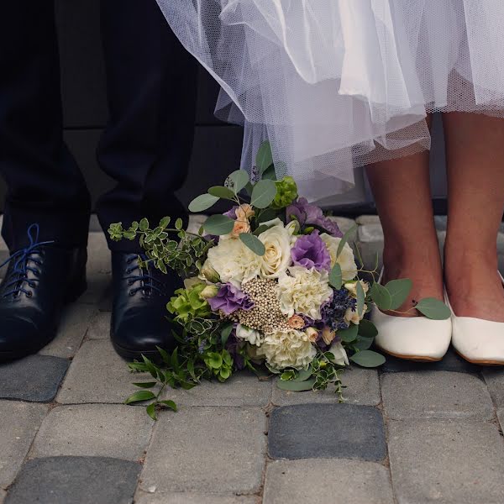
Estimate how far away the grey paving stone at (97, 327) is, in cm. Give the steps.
Opposite edges: (99, 312), (99, 339)
Actual size ≈ 5.4 cm
Size in the image = 339 - 312 = 27 px
Focal length ≈ 780 px
Depth = focal length · actual size / size in the image = 780 · 5.4 / 27 = 156.0 cm
